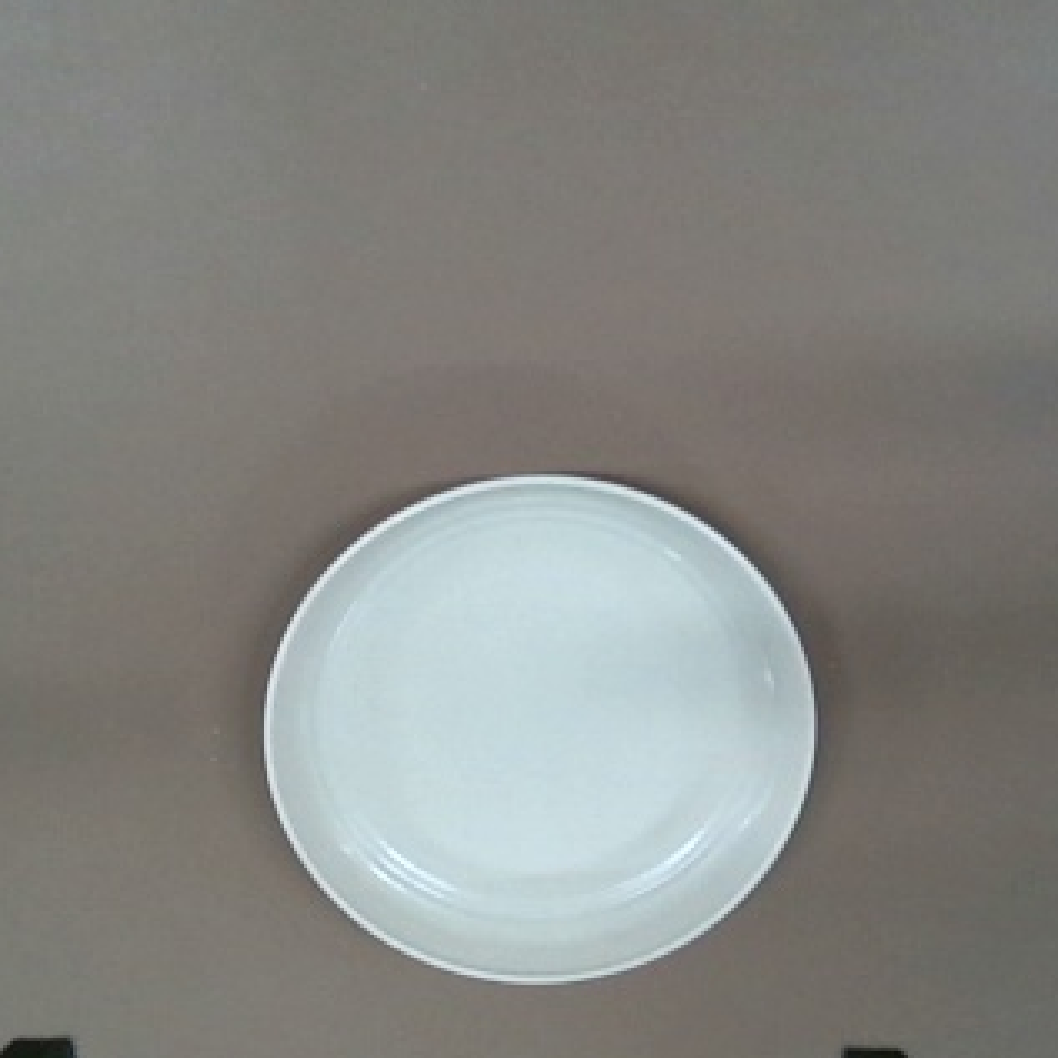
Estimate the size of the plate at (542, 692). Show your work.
Physical size ≈ 19.8 cm
Opposite edges: (265, 730), (816, 730)
Size in the image = 816 - 265 = 551 px
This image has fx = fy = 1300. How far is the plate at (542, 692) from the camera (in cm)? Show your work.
Distance from the camera = focal length · physical size / size in the image = 1300 · 19.8 / 551 = 46.7 cm
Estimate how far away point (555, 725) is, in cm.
48.2
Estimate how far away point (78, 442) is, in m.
0.450
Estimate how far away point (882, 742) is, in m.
0.494
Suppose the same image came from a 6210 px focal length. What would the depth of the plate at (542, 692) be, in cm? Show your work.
Distance from the camera = focal length · physical size / size in the image = 6210 · 19.8 / 551 = 223.2 cm
